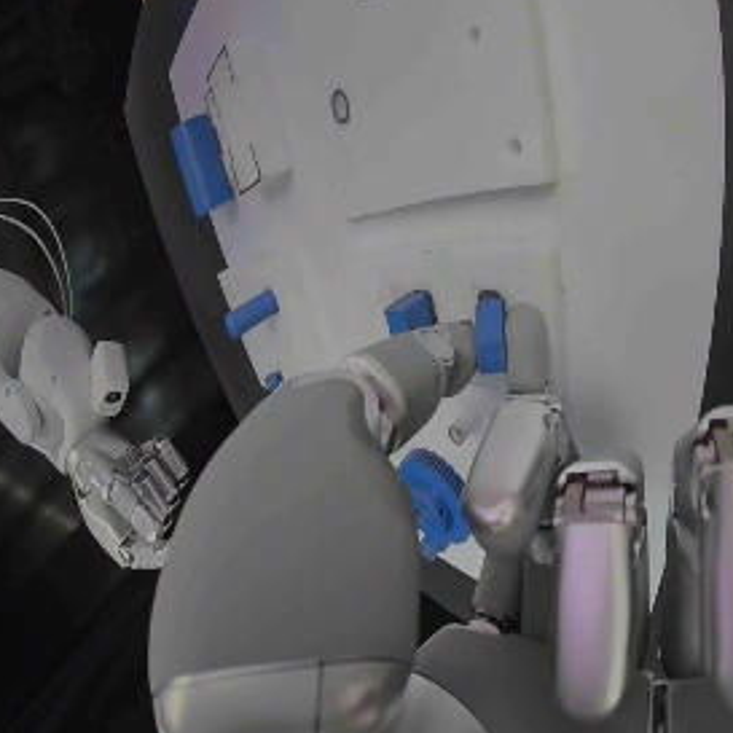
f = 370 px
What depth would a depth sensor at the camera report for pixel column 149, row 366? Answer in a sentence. The depth is 0.992 metres.
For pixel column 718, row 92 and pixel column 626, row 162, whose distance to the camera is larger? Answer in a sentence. Pixel column 626, row 162 lies farther out.
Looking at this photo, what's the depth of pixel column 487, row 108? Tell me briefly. 0.101 metres.
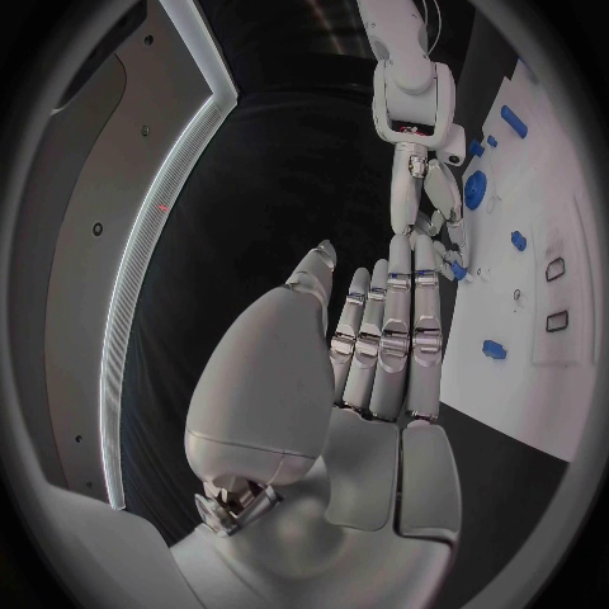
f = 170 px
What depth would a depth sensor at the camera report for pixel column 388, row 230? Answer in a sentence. The depth is 0.549 metres.
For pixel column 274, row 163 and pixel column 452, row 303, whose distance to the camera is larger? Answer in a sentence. Pixel column 274, row 163 lies farther out.
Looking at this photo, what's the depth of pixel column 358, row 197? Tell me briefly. 0.584 metres.
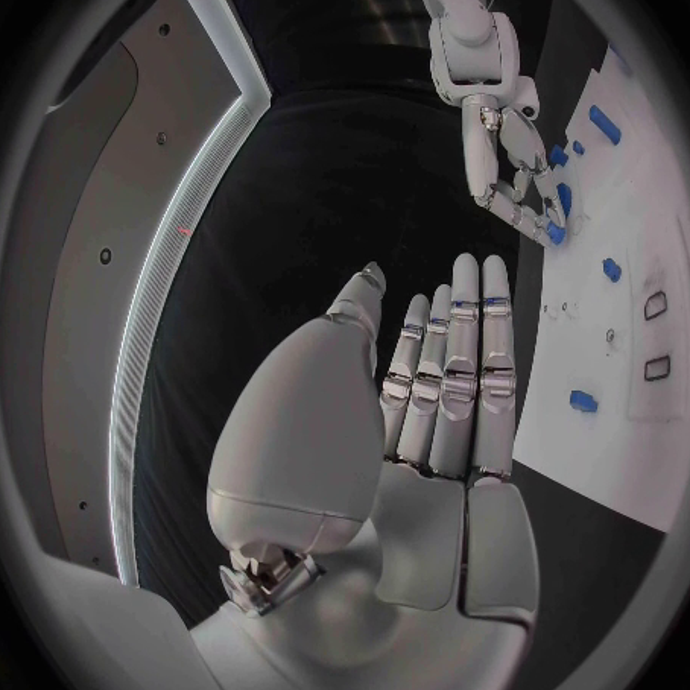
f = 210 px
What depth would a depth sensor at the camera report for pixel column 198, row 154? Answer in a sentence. The depth is 0.849 metres.
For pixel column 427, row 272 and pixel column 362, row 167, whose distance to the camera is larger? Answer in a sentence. Pixel column 362, row 167 lies farther out.
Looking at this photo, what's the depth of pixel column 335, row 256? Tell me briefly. 0.633 metres.
